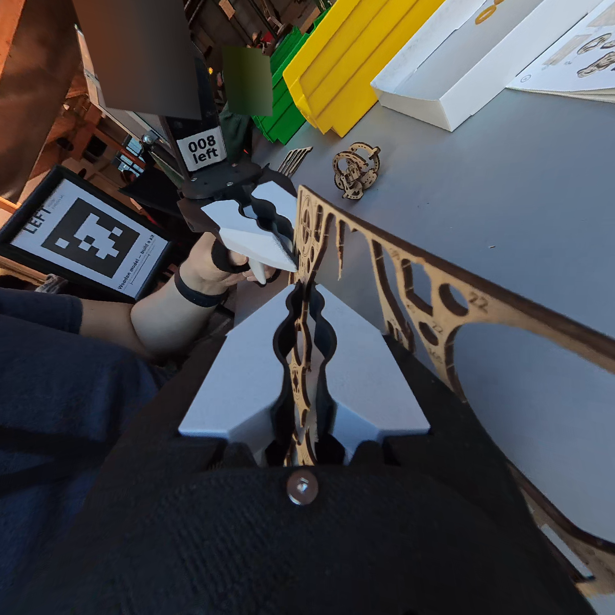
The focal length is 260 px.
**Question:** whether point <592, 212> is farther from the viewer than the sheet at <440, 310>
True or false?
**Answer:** true

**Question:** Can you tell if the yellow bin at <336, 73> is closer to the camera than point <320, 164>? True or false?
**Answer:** true

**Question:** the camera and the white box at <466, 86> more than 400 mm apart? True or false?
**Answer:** false

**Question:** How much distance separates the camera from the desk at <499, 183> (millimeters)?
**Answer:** roughly 184 mm

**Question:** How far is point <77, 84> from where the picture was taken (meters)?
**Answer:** roughly 4.643 m

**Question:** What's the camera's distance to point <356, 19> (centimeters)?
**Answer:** roughly 31.9 cm

